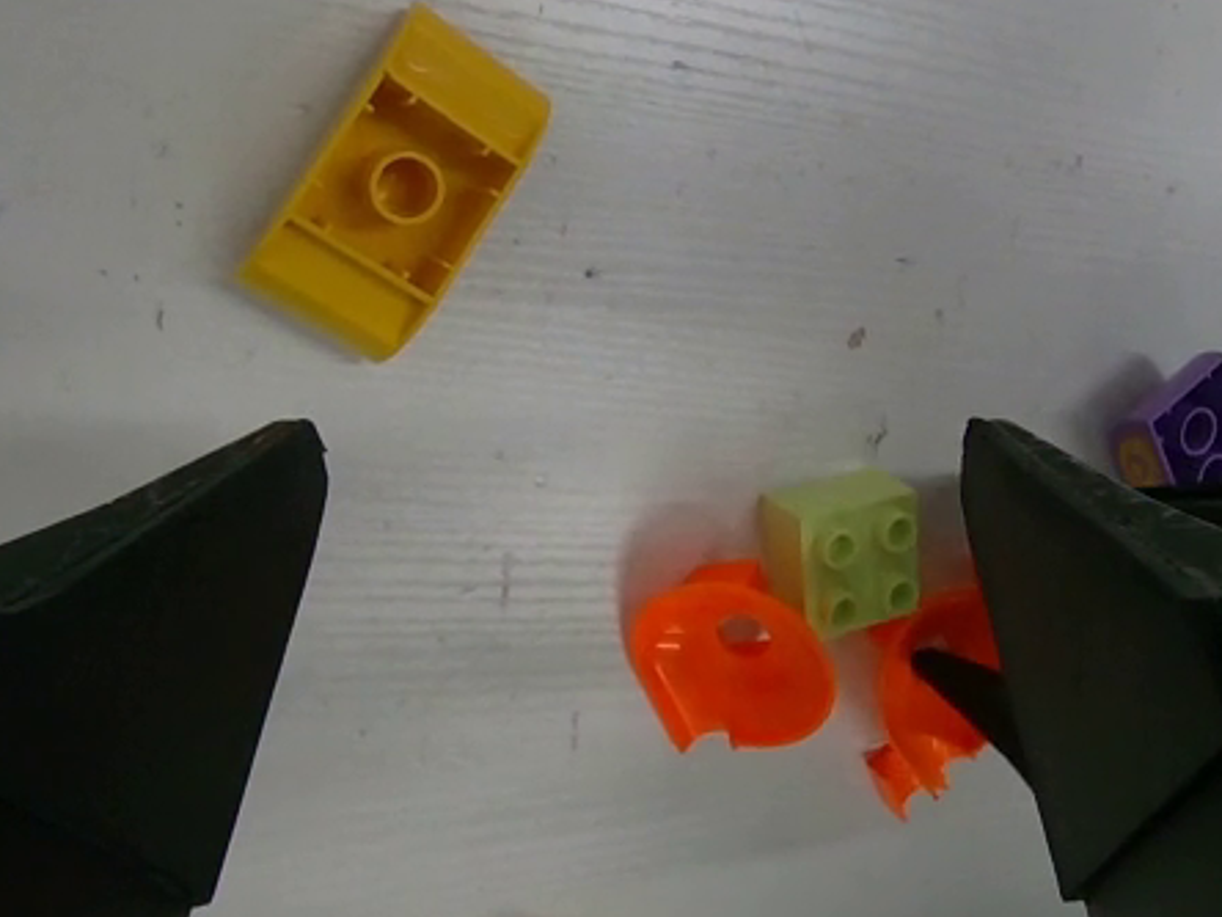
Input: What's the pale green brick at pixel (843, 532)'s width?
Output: In reality, the pale green brick at pixel (843, 532) is 4 cm wide.
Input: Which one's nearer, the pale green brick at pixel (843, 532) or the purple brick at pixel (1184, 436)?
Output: In this photo, of the pale green brick at pixel (843, 532) and the purple brick at pixel (1184, 436), the one closer to the camera is the pale green brick.
